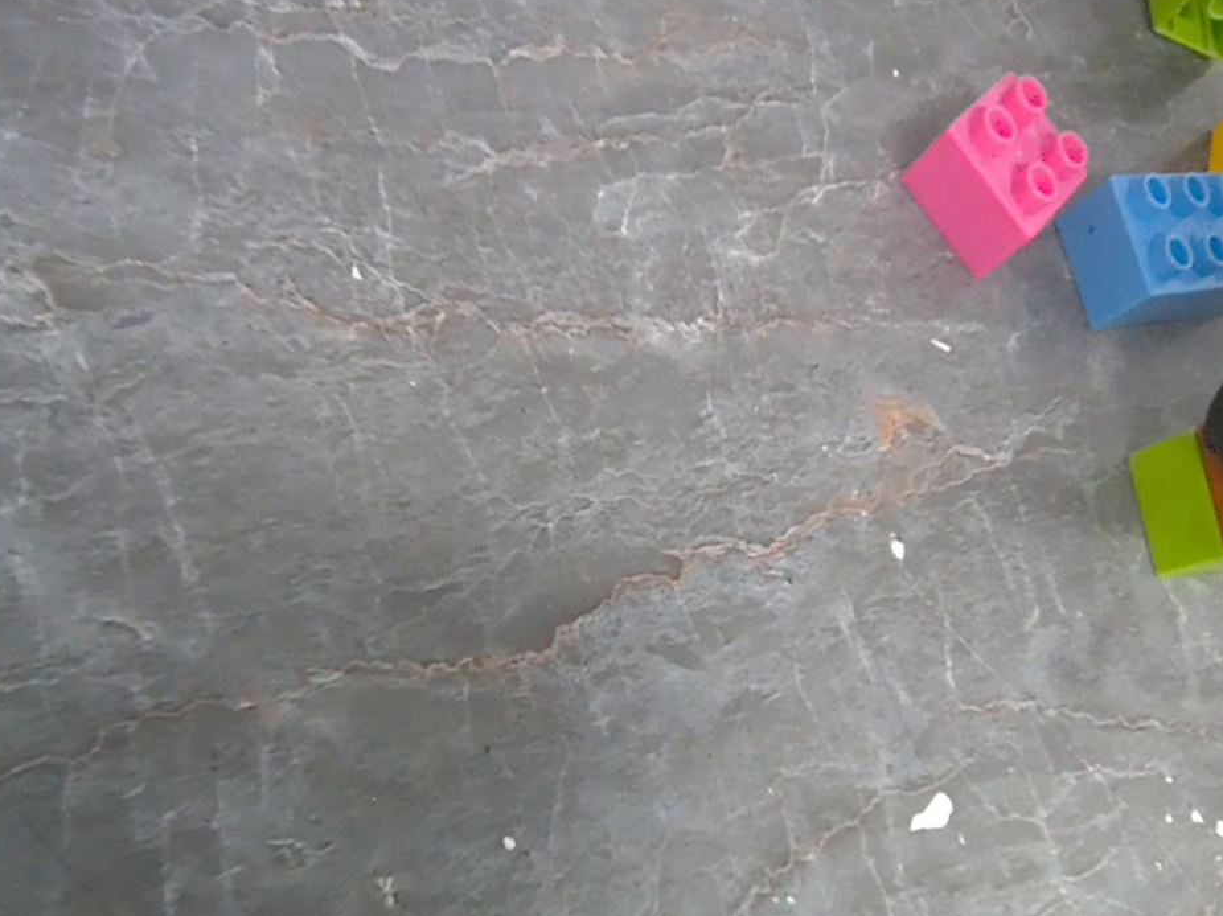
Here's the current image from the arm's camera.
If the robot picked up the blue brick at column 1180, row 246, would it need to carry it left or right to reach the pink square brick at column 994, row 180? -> left
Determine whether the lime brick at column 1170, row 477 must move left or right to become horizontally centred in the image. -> left
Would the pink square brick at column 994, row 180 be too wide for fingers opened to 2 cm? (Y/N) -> Y
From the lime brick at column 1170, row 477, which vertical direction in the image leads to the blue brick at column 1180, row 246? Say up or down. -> up
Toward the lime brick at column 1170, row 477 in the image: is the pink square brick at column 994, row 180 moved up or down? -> down
